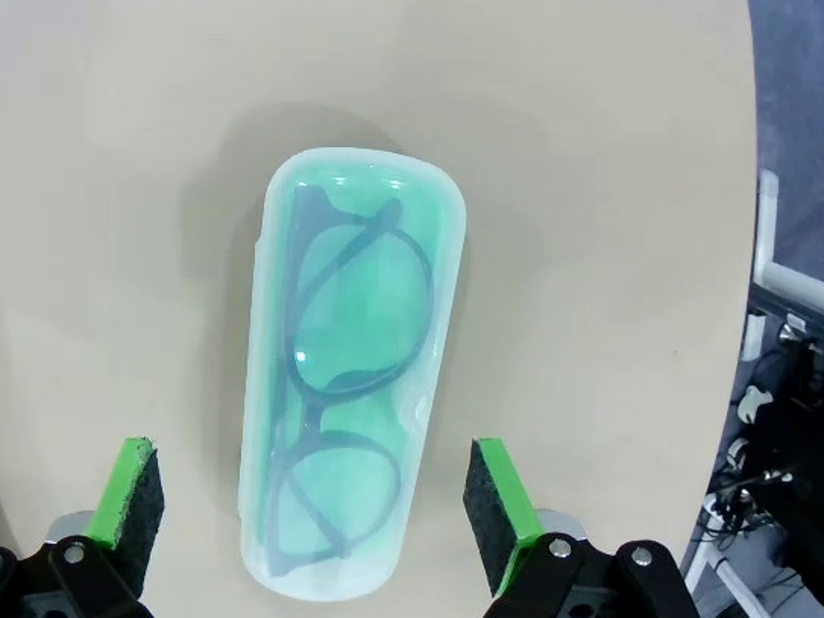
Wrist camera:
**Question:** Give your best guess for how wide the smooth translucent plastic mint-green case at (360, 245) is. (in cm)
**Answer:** 6cm

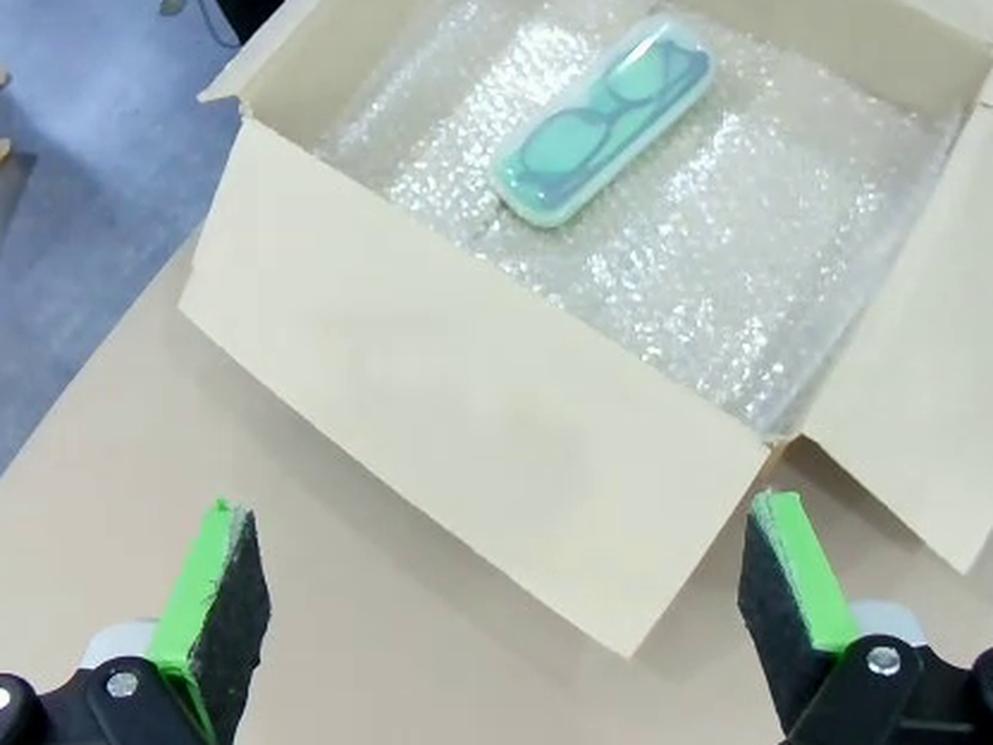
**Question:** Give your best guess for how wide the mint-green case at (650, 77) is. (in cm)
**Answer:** 6cm

